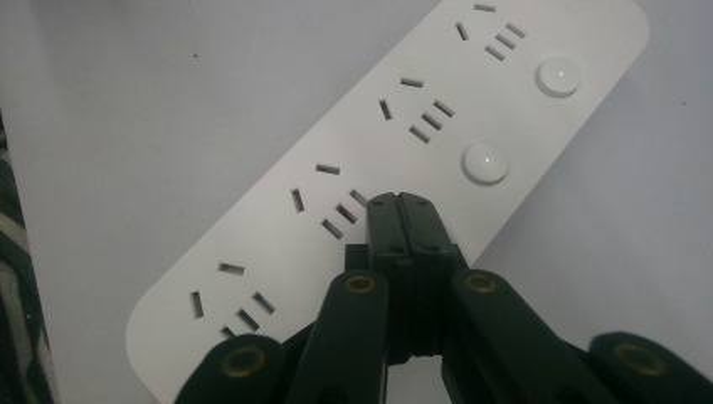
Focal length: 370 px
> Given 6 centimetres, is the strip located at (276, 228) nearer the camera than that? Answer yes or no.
no
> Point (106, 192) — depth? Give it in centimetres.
15.1 centimetres
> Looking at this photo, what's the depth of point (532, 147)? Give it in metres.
0.120 metres
